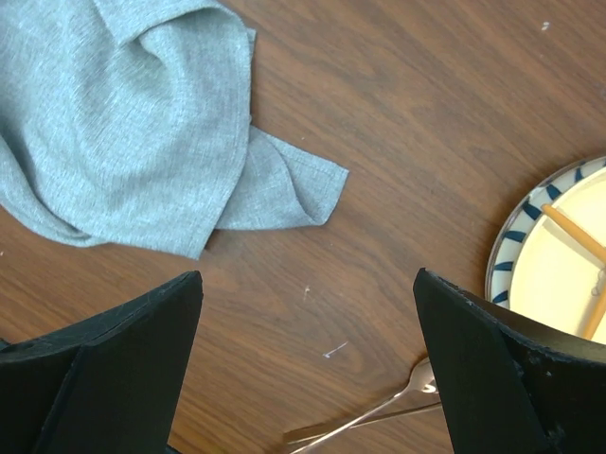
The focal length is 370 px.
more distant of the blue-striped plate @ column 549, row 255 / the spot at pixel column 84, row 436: the blue-striped plate @ column 549, row 255
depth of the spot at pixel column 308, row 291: 0.314 m
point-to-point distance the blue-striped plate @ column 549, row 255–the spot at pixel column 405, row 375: 0.155 m
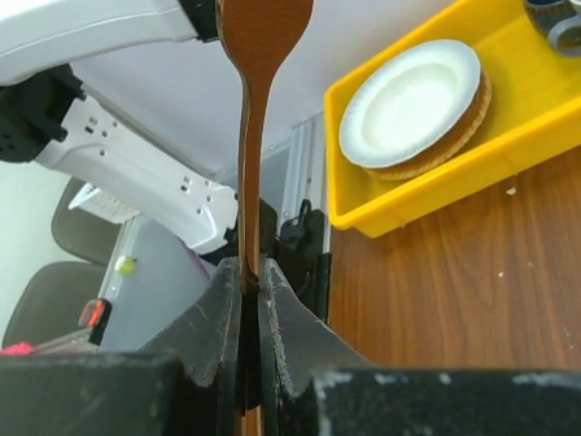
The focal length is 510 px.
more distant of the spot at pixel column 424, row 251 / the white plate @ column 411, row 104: the white plate @ column 411, row 104
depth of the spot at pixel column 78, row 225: 1.498 m
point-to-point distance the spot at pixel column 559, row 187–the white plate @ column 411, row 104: 0.211 m
